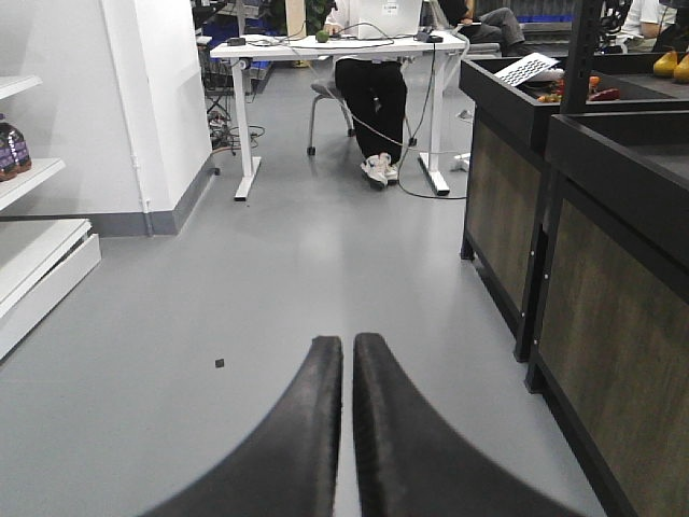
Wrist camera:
### How much farther from the camera is the spot at pixel (273, 231) than the spot at pixel (469, 413)? Reply in plain English.
Close to 111 centimeters.

### Is it the spot at pixel (36, 224) or the spot at pixel (573, 407) that's farther from the camera? Reply in plain English.
The spot at pixel (36, 224).

### Guess how far the spot at pixel (102, 154) is from the lens. Reply in plain English.
Around 233 centimeters.

